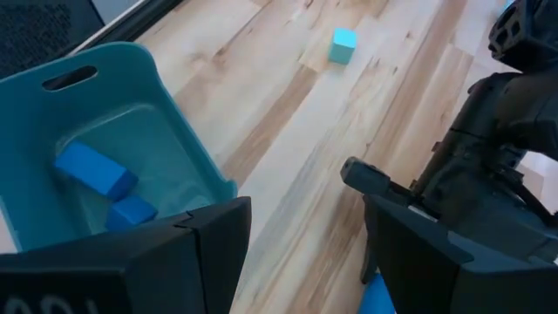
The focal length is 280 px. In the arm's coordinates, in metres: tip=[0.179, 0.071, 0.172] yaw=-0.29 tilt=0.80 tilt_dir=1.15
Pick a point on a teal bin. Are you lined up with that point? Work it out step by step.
Teal bin: at (105, 71)
Where the gripper would land if it went straight down: (268, 260)
Gap right in the picture ≈ -0.168 m
Gap up in the picture ≈ 0.164 m
Picture right, in the arm's axes = (cos(yaw), sin(yaw)) = (cos(-0.29), sin(-0.29)) = (0.958, -0.286)
Picture up, in the arm's axes = (-sin(yaw), cos(yaw)) = (0.286, 0.958)
Move = gap right · picture right + gap up · picture up = -0.168 · (0.958, -0.286) + 0.164 · (0.286, 0.958) = (-0.114, 0.205) m
Goal = tip + move = (0.179, 0.071) + (-0.114, 0.205) = (0.065, 0.276) m
Distance to move = √((-0.114)² + 0.205²) = 0.235 m
Lined up (within 0.02 m)? 0.235 ≥ 0.02, so no
